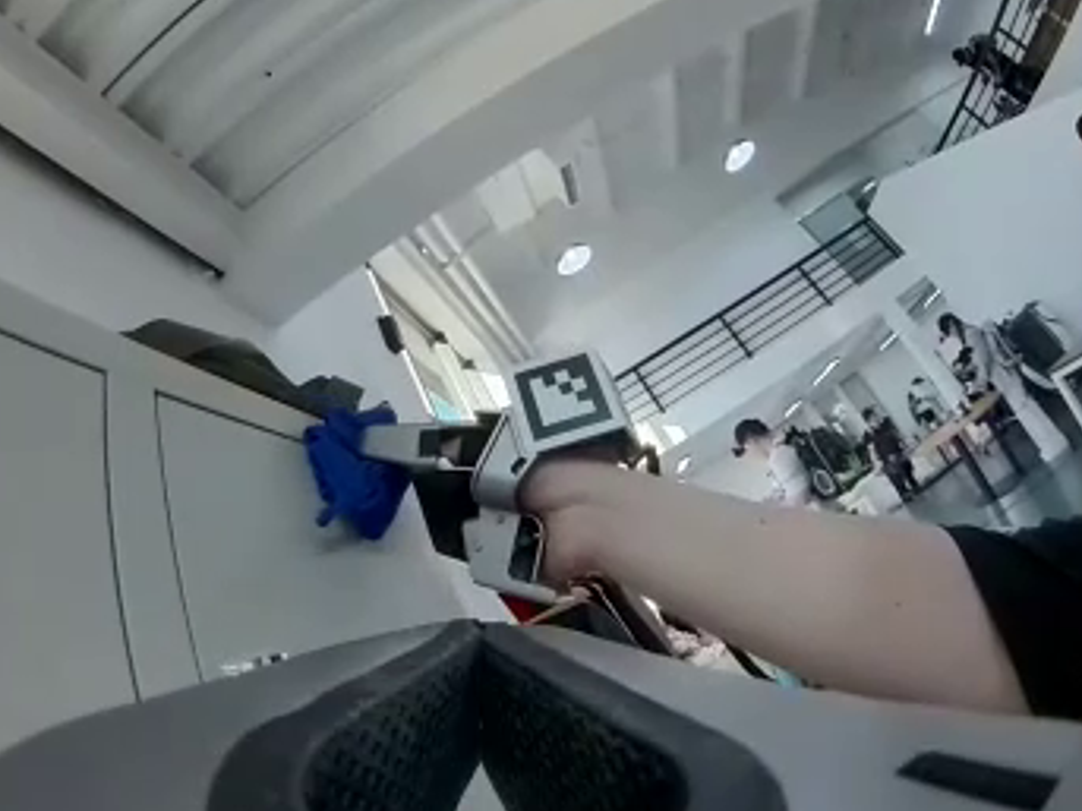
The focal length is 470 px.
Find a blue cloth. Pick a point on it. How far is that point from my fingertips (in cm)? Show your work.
Where the fingertips would meet: at (510, 617), depth ~ 11.0 cm
Blue cloth: at (354, 474), depth ~ 33.9 cm
Forward = object depth - fingertip depth = 33.9 - 11.0 = 22.9 cm
Right of the fingertips ~ -9.7 cm
Down from the fingertips ~ 0.2 cm
Distance = sqrt(forward**2 + right**2 + down**2) = sqrt(22.9**2 + (-9.7)**2 + 0.2**2) = 24.9 cm
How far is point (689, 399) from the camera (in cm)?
615.1
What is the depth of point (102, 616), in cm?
14.5
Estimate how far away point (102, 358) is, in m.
0.210
